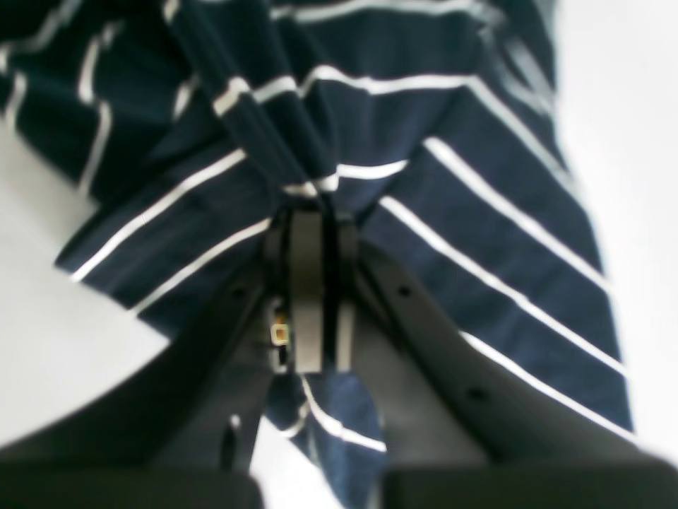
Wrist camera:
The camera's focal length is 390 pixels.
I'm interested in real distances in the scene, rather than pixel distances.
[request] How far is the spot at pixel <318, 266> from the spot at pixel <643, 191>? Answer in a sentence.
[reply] The distance of the spot at pixel <318, 266> from the spot at pixel <643, 191> is about 9.6 inches.
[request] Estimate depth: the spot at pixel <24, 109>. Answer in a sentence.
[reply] The photo places the spot at pixel <24, 109> at a depth of 4.6 inches.
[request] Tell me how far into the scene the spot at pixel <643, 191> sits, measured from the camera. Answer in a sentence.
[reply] The distance from the camera to the spot at pixel <643, 191> is 9.6 inches.
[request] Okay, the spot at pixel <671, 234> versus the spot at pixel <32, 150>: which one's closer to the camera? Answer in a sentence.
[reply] Of the spot at pixel <671, 234> and the spot at pixel <32, 150>, nearest the camera position is the spot at pixel <32, 150>.
